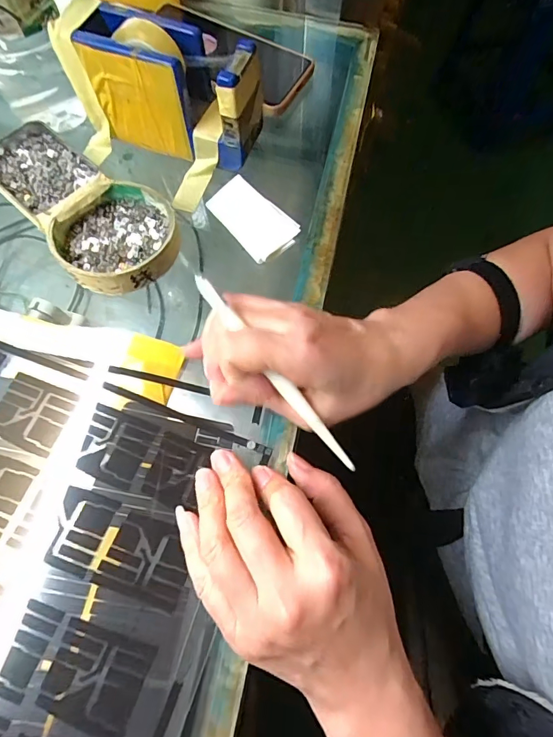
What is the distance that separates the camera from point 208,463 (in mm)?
261

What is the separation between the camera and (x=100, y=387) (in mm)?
266

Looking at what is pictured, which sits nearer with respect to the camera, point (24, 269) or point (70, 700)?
point (70, 700)

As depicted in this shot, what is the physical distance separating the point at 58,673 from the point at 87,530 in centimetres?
6.2

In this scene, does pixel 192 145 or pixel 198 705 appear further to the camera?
pixel 192 145

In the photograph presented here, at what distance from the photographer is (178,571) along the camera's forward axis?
0.793 ft

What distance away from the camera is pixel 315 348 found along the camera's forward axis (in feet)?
0.733

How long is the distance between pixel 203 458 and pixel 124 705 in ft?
0.387

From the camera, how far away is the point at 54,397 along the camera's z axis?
0.869 ft

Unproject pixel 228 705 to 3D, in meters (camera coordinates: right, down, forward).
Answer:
(-0.023, 0.167, 0.230)

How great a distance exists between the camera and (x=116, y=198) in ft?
1.049

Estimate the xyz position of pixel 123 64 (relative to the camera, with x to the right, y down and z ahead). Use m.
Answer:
(-0.102, -0.204, 0.278)

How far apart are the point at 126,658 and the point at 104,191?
0.945ft

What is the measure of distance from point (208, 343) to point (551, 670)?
236mm

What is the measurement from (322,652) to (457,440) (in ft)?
0.886

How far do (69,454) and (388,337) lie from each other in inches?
7.81

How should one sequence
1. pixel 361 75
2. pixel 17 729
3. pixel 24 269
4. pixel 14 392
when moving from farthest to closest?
pixel 24 269
pixel 361 75
pixel 14 392
pixel 17 729

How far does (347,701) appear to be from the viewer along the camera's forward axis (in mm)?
218

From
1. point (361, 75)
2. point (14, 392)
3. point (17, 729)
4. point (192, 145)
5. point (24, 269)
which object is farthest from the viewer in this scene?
point (24, 269)

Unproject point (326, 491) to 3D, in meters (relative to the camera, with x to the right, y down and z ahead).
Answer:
(0.028, 0.067, 0.242)

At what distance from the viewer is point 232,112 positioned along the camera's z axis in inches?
11.08

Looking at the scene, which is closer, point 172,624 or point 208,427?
point 172,624

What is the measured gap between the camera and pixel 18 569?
0.235 meters
